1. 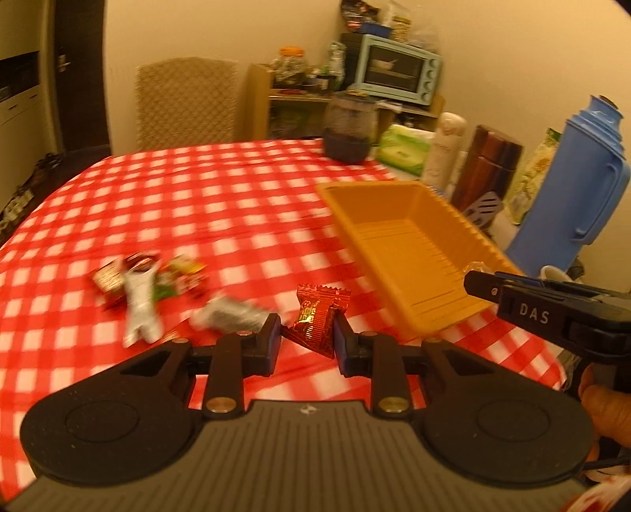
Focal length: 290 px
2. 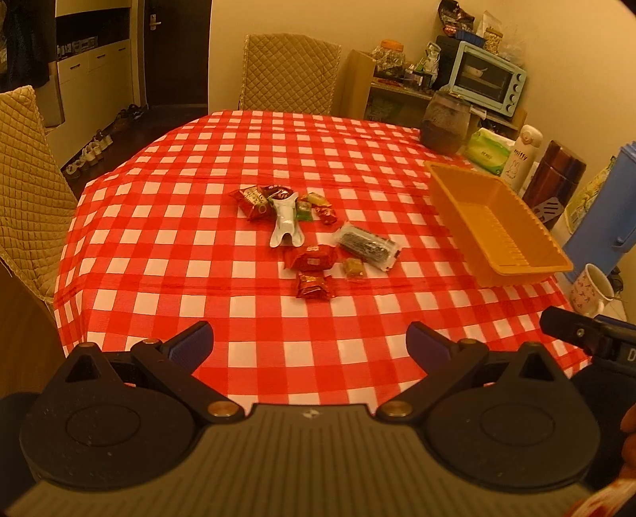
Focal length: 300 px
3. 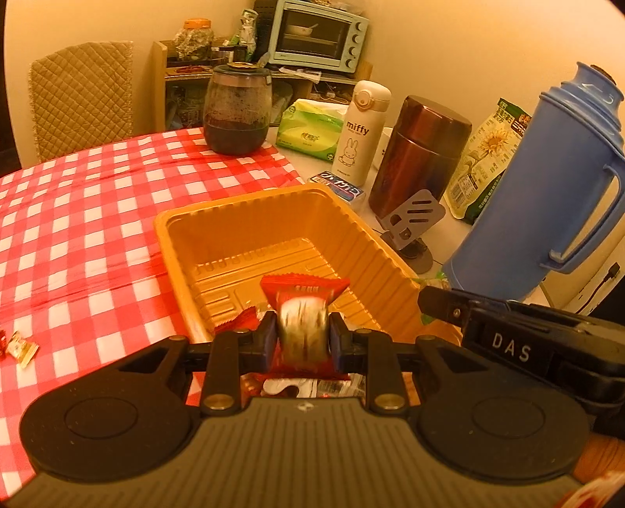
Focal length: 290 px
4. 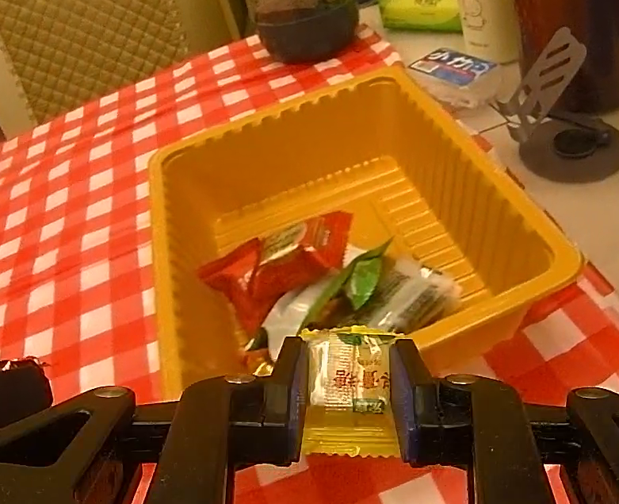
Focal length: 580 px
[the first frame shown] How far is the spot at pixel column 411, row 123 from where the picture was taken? 53.1 inches
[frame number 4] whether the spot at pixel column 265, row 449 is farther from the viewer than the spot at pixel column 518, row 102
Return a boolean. false
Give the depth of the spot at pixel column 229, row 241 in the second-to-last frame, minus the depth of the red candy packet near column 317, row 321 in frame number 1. 7.2 inches
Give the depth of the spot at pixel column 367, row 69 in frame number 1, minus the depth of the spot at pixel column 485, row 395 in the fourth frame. 41.2 inches
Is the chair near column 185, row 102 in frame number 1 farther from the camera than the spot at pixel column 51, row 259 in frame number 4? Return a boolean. true
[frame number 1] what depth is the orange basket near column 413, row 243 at 18.0 inches
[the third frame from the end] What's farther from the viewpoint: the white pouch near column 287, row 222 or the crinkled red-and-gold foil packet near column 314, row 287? the white pouch
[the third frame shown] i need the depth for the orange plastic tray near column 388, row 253 11.7 inches
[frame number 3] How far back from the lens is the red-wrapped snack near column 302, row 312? 5.3 inches
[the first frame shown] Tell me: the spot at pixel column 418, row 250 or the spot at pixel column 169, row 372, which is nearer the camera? the spot at pixel column 169, row 372
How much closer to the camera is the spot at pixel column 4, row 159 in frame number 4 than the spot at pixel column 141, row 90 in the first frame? 7.7 inches
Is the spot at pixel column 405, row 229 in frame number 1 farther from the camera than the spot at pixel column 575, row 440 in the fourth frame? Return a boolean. true
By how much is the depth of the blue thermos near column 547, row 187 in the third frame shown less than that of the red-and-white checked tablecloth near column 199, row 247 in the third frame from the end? 5.7 inches
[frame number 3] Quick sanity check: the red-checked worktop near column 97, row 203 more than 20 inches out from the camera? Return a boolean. false
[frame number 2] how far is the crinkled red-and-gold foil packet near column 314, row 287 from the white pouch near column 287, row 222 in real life 4.1 inches
